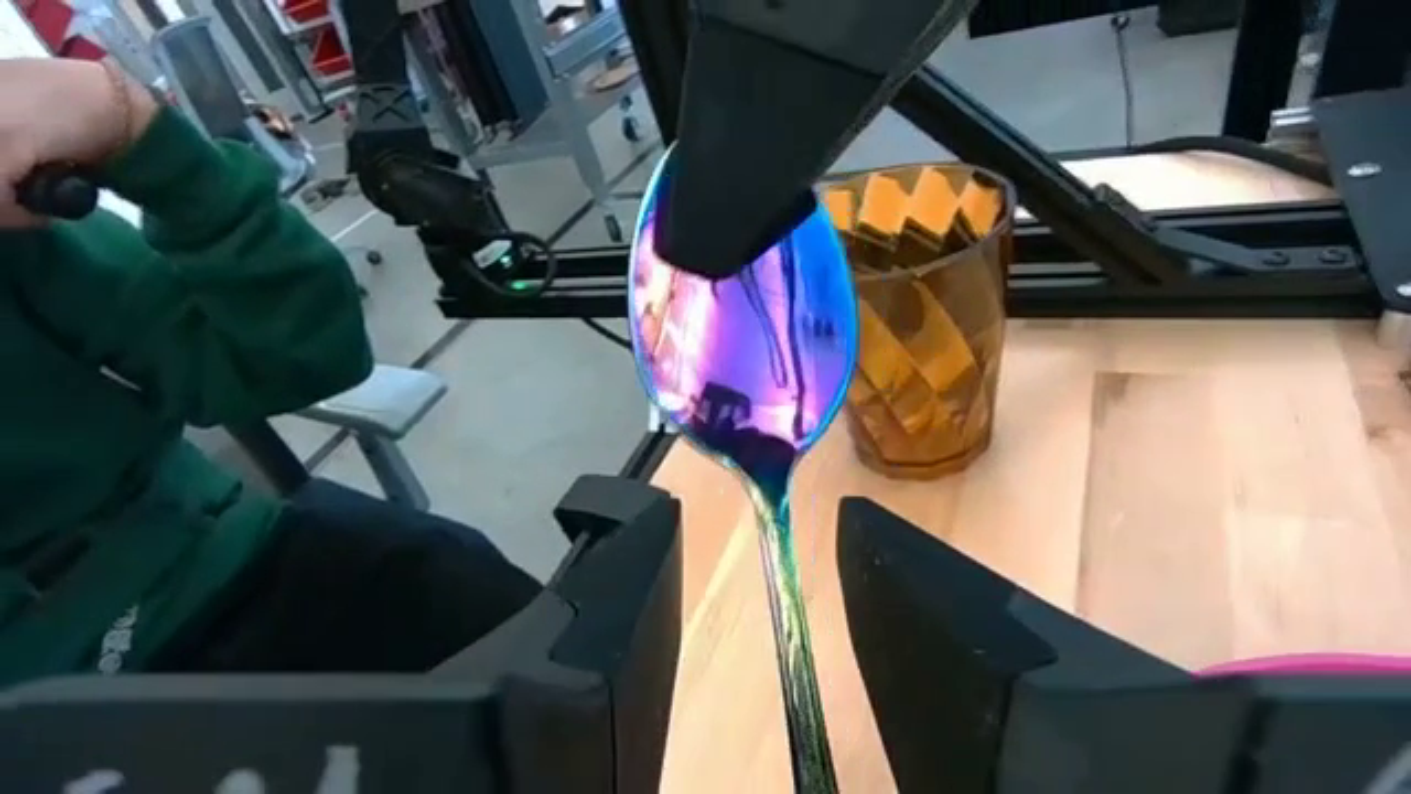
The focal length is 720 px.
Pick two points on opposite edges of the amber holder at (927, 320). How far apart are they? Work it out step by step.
True size ≈ 13.1 cm
Edges: (912, 166), (947, 475)
Apparent size = √((947 − 912)² + (475 − 166)²) = 311 px
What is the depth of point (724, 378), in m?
0.114
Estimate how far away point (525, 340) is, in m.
2.222
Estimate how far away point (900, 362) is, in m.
0.276
